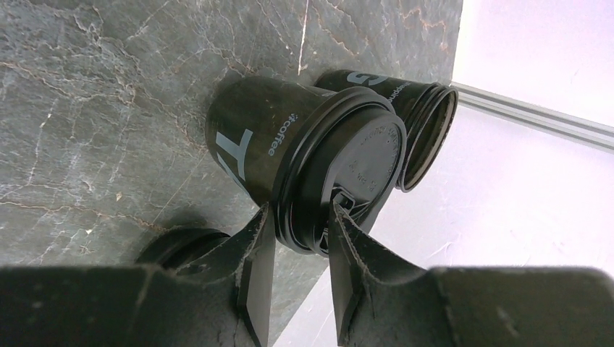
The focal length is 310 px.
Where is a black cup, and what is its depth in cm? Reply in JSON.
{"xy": [305, 142], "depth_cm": 12.8}
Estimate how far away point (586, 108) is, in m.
0.516
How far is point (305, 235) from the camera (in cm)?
14.1
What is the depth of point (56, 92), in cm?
13.6
